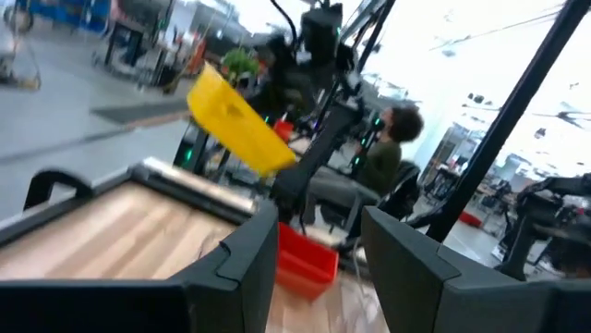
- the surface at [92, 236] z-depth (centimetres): 49.7
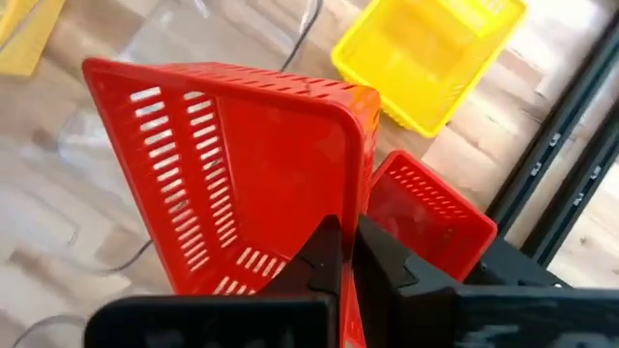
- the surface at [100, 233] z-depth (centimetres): 30.9
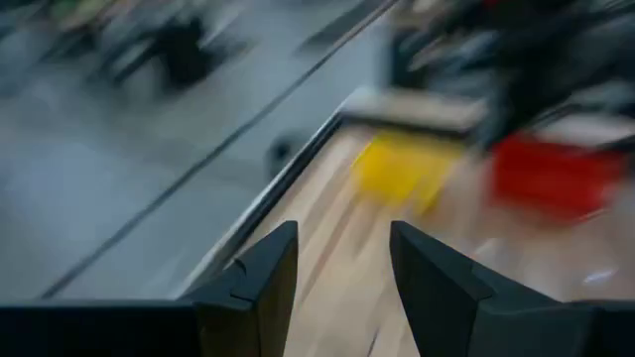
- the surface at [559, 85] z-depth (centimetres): 53.0
